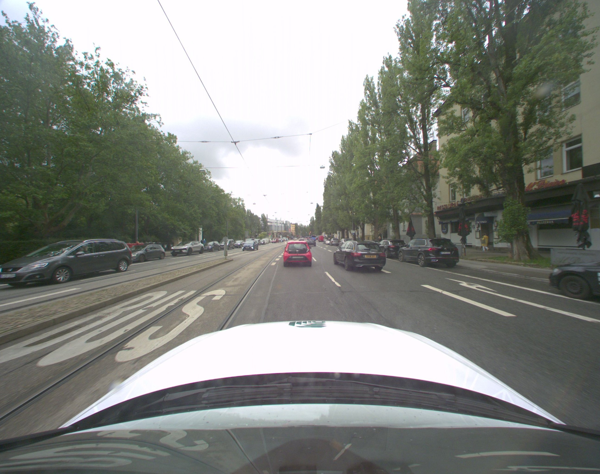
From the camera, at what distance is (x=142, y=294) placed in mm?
6332

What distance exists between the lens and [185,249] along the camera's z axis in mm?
24915

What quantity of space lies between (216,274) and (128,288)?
371 cm

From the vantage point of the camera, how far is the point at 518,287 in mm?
7237

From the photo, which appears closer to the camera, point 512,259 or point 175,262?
point 512,259

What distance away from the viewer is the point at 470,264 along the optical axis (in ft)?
42.3

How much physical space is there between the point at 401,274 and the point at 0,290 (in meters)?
15.0

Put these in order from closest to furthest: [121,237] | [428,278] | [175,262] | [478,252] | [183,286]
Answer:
1. [183,286]
2. [428,278]
3. [175,262]
4. [478,252]
5. [121,237]

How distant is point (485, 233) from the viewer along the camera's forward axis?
66.4 feet

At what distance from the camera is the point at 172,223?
3387cm

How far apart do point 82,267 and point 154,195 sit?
30046 mm

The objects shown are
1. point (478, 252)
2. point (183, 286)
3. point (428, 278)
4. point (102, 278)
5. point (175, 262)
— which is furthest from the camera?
point (478, 252)

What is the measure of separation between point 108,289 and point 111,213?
1458 inches

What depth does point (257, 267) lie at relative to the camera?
494 inches

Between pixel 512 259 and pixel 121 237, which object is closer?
pixel 512 259

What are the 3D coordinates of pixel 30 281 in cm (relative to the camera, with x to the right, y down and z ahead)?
(-984, 163, 807)

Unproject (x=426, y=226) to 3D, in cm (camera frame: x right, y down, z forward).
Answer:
(1171, -88, 2146)

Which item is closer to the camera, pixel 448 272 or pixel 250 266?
pixel 448 272

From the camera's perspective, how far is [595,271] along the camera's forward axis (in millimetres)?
5411

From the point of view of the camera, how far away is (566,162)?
52.0 ft

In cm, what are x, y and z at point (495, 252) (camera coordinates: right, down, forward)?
(1551, 138, 1823)

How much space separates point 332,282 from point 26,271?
10.8 metres

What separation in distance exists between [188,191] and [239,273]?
132ft
